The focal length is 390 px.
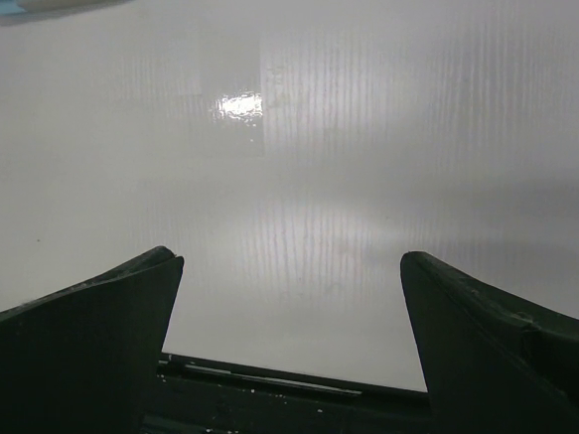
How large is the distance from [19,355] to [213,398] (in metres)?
0.31

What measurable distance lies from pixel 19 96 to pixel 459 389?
40.2cm

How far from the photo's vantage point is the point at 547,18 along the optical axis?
22.1 centimetres

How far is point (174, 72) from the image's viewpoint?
11.65 inches

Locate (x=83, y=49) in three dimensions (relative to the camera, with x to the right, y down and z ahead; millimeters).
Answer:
(-168, -137, 316)

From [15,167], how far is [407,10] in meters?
0.36

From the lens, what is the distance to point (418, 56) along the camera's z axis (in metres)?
0.24

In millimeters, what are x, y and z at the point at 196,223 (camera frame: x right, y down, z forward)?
(-74, 6, 312)

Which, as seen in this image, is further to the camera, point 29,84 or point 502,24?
point 29,84

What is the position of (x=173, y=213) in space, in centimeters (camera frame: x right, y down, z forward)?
(-9.4, -0.3, 31.6)

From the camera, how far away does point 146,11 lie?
0.29 meters

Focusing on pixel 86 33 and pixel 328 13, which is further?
pixel 86 33

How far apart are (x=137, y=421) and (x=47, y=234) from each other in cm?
30.9

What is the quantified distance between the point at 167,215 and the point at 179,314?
0.279 ft

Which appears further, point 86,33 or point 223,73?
point 86,33

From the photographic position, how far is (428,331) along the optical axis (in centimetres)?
12.3

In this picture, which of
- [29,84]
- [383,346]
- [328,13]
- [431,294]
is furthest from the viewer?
[29,84]

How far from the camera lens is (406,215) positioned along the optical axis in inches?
10.34

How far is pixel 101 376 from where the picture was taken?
0.296ft

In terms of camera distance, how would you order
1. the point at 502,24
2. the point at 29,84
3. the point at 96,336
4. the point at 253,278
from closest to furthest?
the point at 96,336, the point at 502,24, the point at 253,278, the point at 29,84

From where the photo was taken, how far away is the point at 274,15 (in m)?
0.27

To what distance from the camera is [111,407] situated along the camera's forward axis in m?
0.10

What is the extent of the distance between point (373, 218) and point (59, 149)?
276mm
